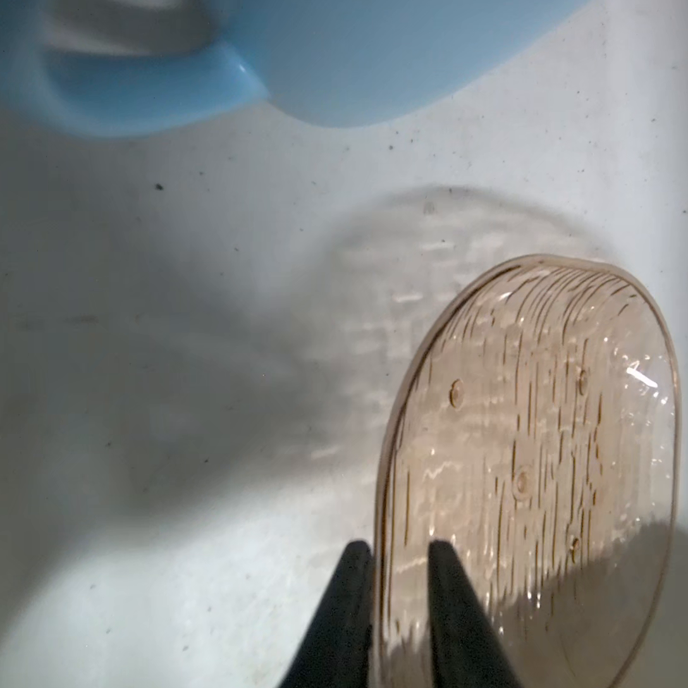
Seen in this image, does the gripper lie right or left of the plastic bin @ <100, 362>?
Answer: Right
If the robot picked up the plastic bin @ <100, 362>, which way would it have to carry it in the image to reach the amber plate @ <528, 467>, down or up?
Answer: Down
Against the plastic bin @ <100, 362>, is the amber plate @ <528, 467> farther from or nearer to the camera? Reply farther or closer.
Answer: Farther
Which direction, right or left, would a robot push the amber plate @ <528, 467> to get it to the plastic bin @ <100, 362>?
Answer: Left
